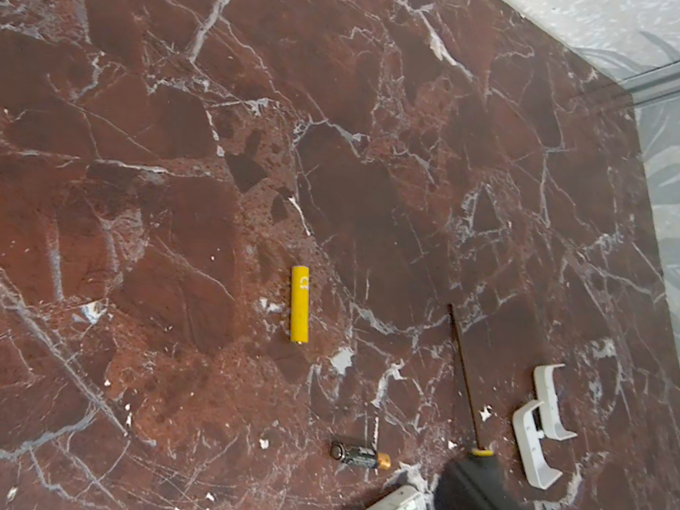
Along the optical axis, the spot at x=563, y=469 is offset behind the spot at x=288, y=251 by 20.1 cm.
In this image, the spot at x=351, y=355 is behind the spot at x=125, y=108 by roughly 10.4 cm.
The spot at x=304, y=438 appears at a camera distance of 32.6 cm.
The spot at x=168, y=212 appears at a camera distance of 27.3 cm.
Going straight from the spot at x=168, y=212 to the spot at x=138, y=233 covers 2.2 cm.
Measured from the camera, the spot at x=138, y=233 is 25.8 cm away.
